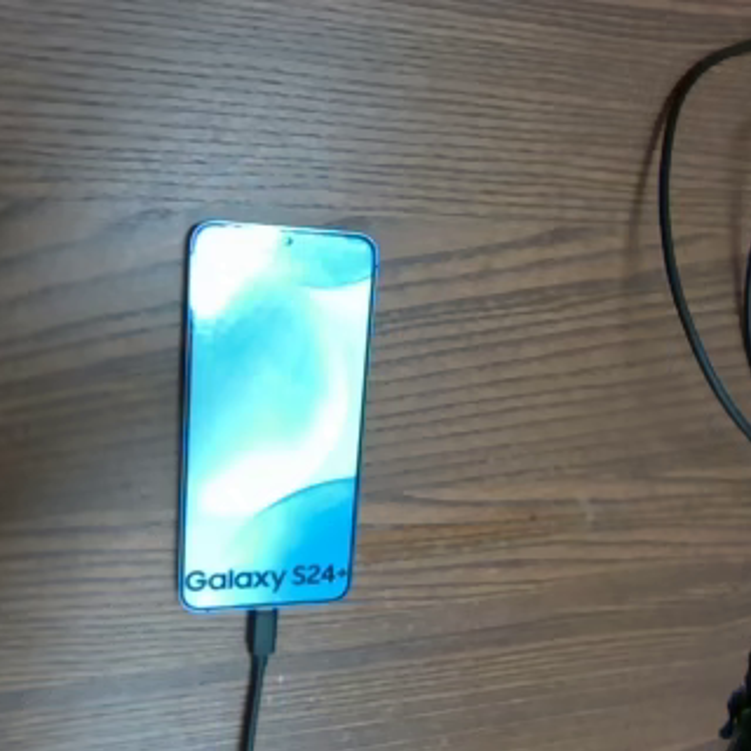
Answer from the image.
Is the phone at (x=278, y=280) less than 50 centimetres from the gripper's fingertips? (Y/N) Y
